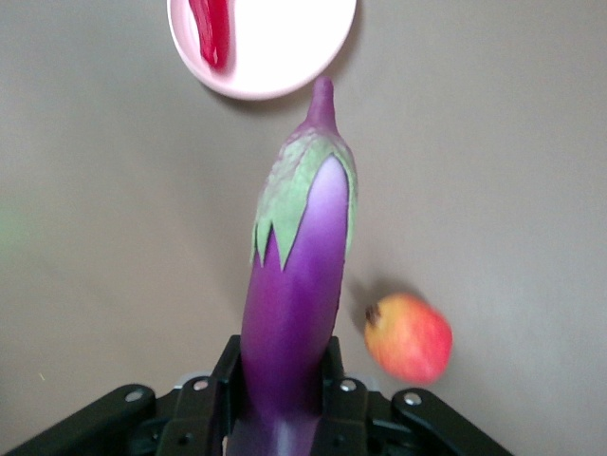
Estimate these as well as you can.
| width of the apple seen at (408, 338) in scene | 79 mm |
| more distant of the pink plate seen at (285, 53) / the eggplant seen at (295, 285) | the pink plate |
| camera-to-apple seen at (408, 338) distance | 308 mm |
